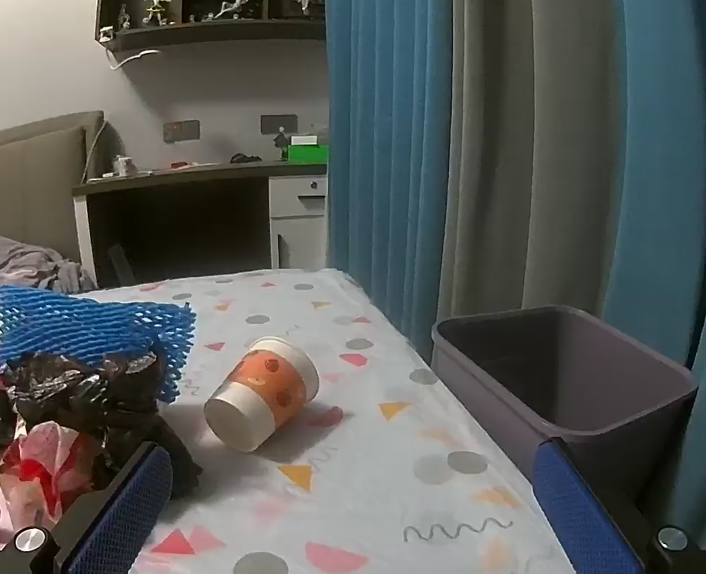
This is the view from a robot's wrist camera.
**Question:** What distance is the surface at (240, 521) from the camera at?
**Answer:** 249mm

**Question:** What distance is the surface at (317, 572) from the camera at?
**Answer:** 212mm

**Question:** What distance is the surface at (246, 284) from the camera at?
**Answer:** 733mm

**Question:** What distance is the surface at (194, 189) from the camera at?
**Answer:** 1626mm

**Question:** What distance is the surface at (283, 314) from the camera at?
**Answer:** 599mm

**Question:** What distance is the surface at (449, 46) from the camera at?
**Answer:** 618mm

